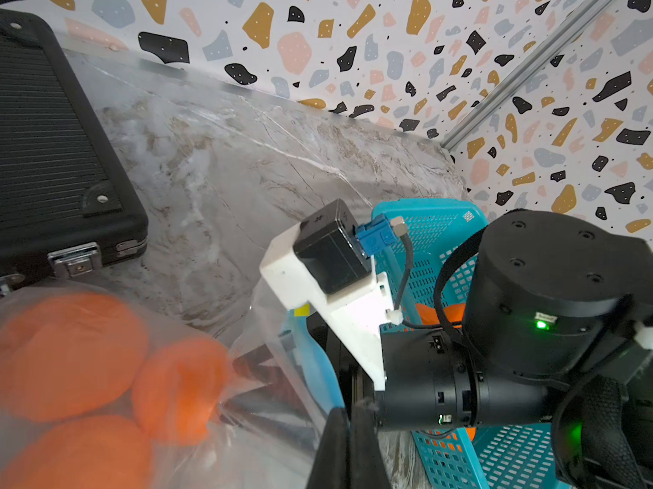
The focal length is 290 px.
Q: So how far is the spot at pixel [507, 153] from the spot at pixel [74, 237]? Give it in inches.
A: 31.2
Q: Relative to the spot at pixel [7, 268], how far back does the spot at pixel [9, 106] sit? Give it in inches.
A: 1.4
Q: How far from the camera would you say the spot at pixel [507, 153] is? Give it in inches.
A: 26.7
